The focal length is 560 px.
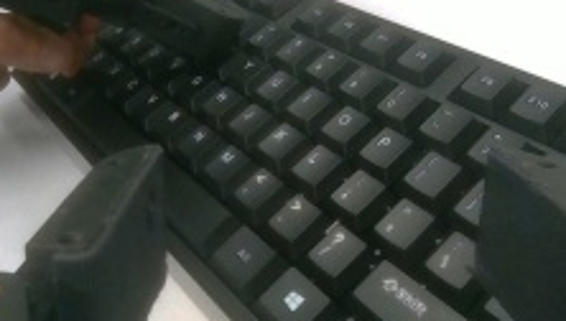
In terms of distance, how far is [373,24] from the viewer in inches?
8.99

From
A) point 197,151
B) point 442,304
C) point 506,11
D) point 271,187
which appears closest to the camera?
point 442,304

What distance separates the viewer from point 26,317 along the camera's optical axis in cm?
6.2

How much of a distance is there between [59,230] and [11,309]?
12mm

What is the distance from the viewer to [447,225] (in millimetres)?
164

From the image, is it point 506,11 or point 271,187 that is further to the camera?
point 506,11

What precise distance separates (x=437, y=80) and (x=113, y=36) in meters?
0.168

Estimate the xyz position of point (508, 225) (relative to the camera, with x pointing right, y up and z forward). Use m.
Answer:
(0.036, -0.010, 0.089)

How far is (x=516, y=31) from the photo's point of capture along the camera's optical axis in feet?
0.768

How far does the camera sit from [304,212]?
0.177m

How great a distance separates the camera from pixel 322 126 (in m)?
0.198

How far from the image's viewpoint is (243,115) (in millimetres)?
215

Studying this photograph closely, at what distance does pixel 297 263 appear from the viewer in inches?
6.78

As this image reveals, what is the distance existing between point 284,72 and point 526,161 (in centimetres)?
15.2

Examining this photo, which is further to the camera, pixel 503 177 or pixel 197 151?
pixel 197 151

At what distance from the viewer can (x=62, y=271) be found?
0.066 metres

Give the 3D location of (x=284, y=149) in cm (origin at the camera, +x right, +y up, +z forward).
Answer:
(0.0, 0.4, 19.7)

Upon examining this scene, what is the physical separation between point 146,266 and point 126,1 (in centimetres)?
15.6

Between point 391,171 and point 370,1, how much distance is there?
0.423 ft

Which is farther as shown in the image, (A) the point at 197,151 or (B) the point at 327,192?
(A) the point at 197,151

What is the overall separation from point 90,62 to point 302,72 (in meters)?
0.116

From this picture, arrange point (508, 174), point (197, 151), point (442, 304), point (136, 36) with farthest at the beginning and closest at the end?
point (136, 36), point (197, 151), point (442, 304), point (508, 174)

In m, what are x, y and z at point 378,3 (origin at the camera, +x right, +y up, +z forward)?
(0.047, 0.078, 0.273)
